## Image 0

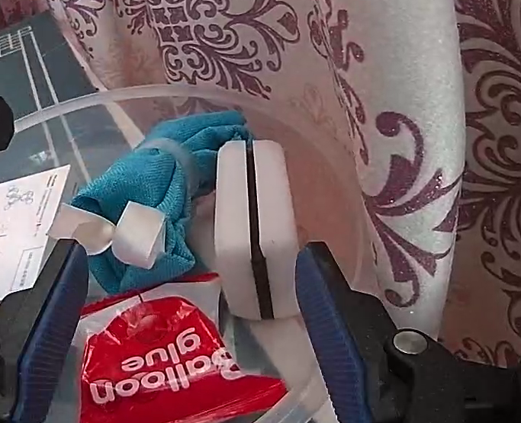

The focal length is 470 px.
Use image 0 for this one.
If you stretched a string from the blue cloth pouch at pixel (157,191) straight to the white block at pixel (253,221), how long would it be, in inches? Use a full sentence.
Taking depth into account, the blue cloth pouch at pixel (157,191) and the white block at pixel (253,221) are 1.6 in apart.
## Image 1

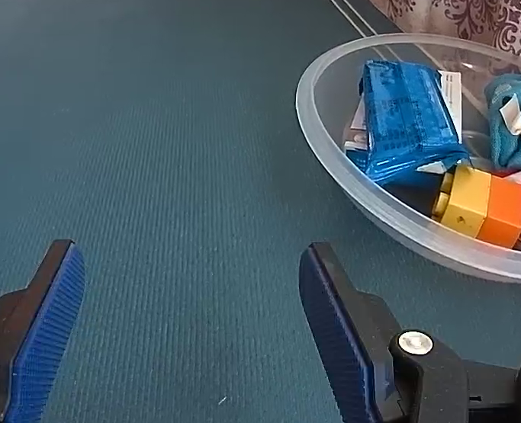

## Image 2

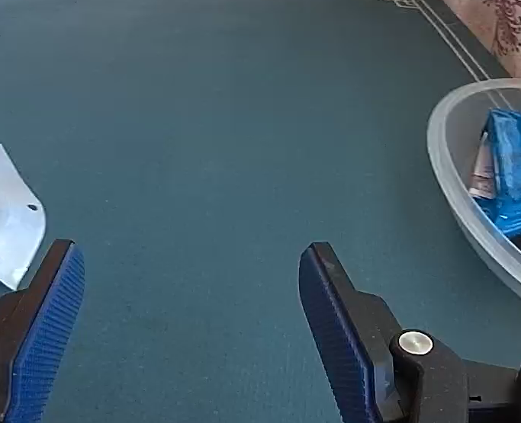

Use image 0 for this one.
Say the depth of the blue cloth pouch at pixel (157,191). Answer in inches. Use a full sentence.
The camera is separated from the blue cloth pouch at pixel (157,191) by 6.9 in.
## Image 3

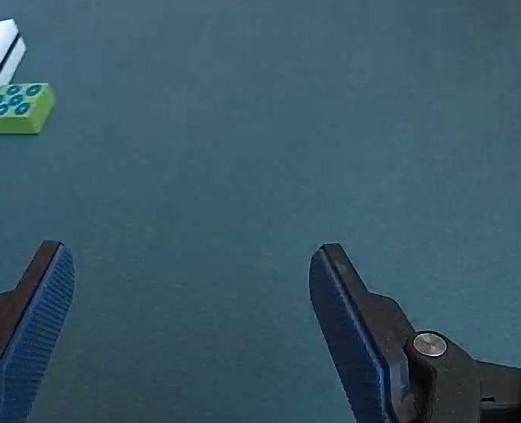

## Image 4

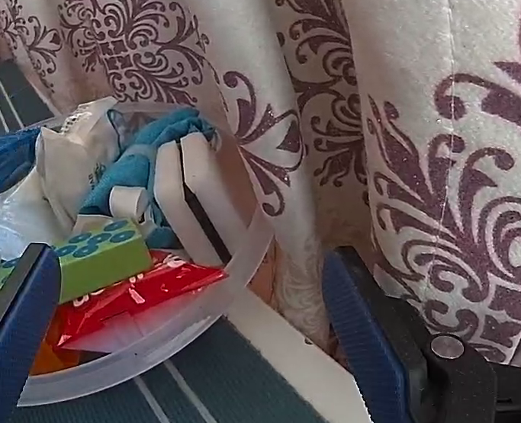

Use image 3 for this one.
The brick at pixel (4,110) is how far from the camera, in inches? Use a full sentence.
The camera sees the brick at pixel (4,110) at a depth of 9.1 in.
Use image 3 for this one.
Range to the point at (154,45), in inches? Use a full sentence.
Relative to the camera, the point at (154,45) sits at a depth of 10.8 in.
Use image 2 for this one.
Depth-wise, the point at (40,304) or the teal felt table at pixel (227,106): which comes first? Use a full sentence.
Between the point at (40,304) and the teal felt table at pixel (227,106), the one that comes first in depth is the point at (40,304).
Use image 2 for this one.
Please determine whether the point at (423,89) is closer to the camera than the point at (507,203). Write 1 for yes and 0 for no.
0
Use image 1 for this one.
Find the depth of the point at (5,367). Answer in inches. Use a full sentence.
The estimated depth of the point at (5,367) from the camera is 2.8 in.
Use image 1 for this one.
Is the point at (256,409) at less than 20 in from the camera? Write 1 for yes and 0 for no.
1
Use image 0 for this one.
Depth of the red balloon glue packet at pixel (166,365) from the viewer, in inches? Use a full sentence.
From where the picture was taken, the red balloon glue packet at pixel (166,365) is about 5.4 in away.
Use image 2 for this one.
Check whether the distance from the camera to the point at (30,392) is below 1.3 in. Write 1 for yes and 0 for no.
0
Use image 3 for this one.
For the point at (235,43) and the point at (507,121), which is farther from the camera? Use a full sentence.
Measured from the camera, the farther of the point at (235,43) and the point at (507,121) is the point at (235,43).
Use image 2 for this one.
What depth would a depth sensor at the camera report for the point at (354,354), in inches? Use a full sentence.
Looking through the camera, the point at (354,354) is about 3.3 in away.
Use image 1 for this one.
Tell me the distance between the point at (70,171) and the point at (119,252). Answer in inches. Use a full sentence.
The 3D distance between the point at (70,171) and the point at (119,252) comes to 2.7 in.
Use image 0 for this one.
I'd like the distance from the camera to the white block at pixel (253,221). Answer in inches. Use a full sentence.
Looking through the camera, the white block at pixel (253,221) is about 6.3 in away.
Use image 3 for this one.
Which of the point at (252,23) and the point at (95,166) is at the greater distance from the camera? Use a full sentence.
Ranking the point at (252,23) and the point at (95,166) by depth, the farther comes out as the point at (252,23).
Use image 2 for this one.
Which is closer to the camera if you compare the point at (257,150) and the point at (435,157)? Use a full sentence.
Between the point at (435,157) and the point at (257,150), the nearer to the camera turns out to be the point at (435,157).
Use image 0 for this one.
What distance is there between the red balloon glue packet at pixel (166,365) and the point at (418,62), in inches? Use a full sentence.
The straight-line distance between the red balloon glue packet at pixel (166,365) and the point at (418,62) is 4.4 in.
